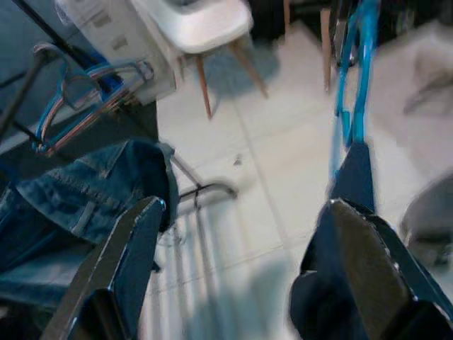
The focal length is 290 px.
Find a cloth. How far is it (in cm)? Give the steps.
Position in the image: (82, 196)
Endpoints: (34, 207), (176, 180)
Span in the image = sqrt((176 - 34)^2 + (207 - 180)^2) = 145 px
Actual span: about 25.3 cm
Depth = focal length * actual span / span in the image = 290 * 25.3 / 145 = 50.6 cm
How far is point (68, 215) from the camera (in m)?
0.475
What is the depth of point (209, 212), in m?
1.215
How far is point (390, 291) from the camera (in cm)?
7.1
